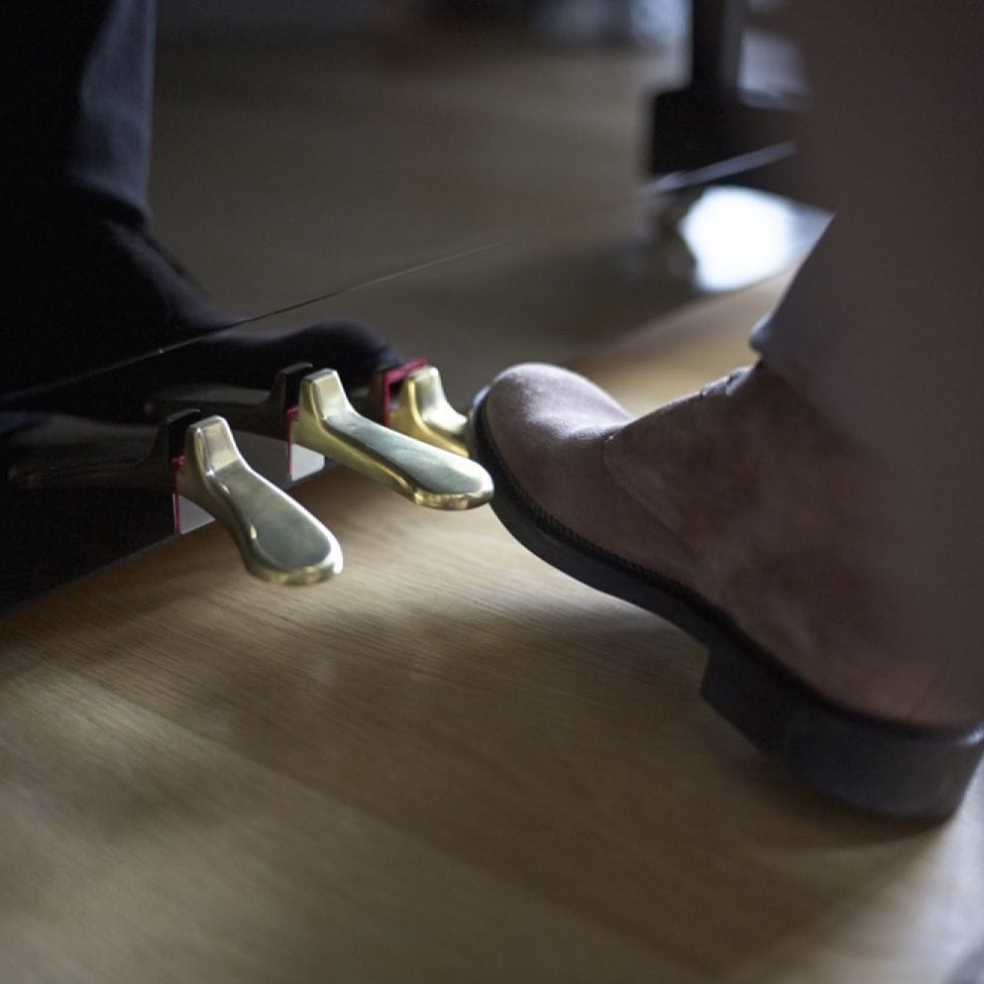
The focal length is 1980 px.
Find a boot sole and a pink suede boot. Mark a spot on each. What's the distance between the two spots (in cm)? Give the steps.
Boot sole: pixel (756, 675), depth ≈ 87.6 cm
Pink suede boot: pixel (738, 570), depth ≈ 88.2 cm
Gap across the image ≈ 4.7 cm
Depth gap = 88.2 − 87.6 = 0.6 cm
Distance = √(gap across the image² + depth gap²) = √(4.7² + 0.6²) = 4.7 cm
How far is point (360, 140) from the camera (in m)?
1.140
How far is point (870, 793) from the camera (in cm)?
85.6
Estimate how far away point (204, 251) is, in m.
1.021
